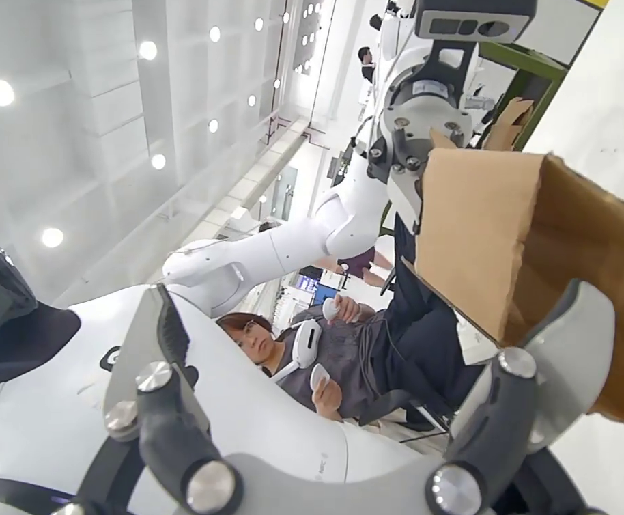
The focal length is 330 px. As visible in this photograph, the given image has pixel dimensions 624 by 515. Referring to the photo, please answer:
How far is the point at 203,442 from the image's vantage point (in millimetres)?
68

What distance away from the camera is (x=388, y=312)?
991mm

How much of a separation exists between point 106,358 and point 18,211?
16.946ft

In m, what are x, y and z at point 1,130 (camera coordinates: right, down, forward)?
(-3.559, -1.452, 3.780)

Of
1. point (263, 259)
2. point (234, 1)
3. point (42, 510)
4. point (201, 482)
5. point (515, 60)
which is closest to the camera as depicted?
point (201, 482)

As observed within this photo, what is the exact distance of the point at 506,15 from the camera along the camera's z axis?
16.3 cm

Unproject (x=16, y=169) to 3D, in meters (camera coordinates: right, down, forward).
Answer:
(-3.577, -1.060, 4.049)

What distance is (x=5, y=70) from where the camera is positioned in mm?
3631

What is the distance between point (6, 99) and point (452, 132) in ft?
17.356

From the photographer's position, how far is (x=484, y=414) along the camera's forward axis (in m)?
0.065

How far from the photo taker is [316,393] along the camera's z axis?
0.953m

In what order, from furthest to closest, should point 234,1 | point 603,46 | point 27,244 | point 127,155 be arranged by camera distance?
point 234,1
point 127,155
point 27,244
point 603,46

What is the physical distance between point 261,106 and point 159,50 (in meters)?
2.875

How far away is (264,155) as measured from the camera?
7.587 meters

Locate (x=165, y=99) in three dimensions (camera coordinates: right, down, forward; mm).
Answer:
(-2389, -2563, 5428)

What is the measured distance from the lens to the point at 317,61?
7232 millimetres

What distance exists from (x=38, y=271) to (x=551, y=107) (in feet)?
18.966

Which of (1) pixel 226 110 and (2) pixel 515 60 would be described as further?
(1) pixel 226 110

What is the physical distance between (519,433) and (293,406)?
0.482 m

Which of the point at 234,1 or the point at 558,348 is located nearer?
the point at 558,348

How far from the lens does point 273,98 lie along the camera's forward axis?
7889 millimetres

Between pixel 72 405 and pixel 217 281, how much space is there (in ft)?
0.937

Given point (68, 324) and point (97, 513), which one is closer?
point (97, 513)
